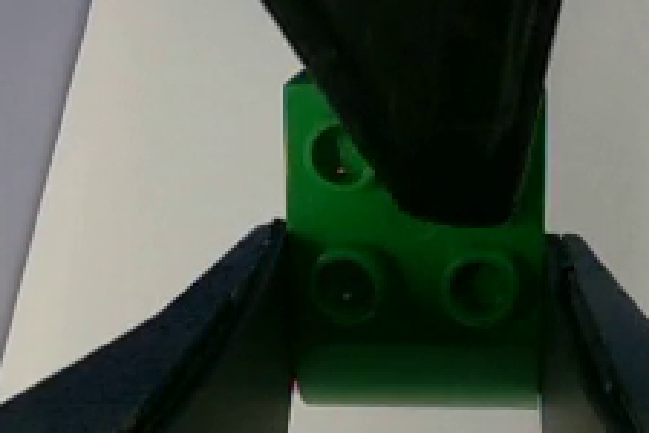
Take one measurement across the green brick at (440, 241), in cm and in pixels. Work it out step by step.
Real size ≈ 3.0 cm
Edge pixels: (295, 241), (543, 241)
Size in pixels = 543 − 295 = 248 px
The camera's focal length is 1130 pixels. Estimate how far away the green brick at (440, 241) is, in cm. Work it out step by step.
Distance from the camera = focal length × real size ÷ size in pixels = 1130 × 3.0 ÷ 248 = 13.7 cm
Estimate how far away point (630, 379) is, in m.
0.093
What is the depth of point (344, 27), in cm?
11.4
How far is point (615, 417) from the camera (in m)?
0.086
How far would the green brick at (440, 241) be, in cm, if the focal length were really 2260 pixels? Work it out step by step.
Distance from the camera = focal length × real size ÷ size in pixels = 2260 × 3.0 ÷ 248 = 27.3 cm
